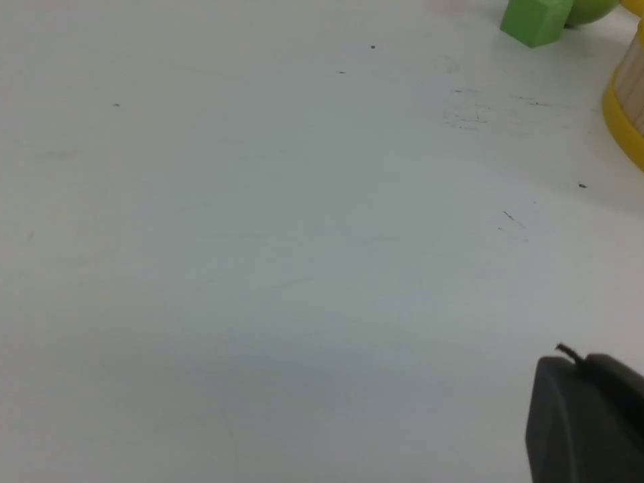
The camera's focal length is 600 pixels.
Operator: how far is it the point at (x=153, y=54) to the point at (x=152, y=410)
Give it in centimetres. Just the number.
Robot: 24.3
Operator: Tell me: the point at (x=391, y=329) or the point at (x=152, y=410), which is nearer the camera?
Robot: point at (x=152, y=410)
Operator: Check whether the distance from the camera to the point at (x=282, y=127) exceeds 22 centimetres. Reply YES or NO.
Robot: YES
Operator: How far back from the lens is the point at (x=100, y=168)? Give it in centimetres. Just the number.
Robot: 29.6
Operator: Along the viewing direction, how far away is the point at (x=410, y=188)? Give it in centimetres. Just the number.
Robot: 31.9
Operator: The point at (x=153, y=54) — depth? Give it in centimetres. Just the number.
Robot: 37.6
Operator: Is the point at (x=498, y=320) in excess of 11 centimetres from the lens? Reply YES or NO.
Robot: YES
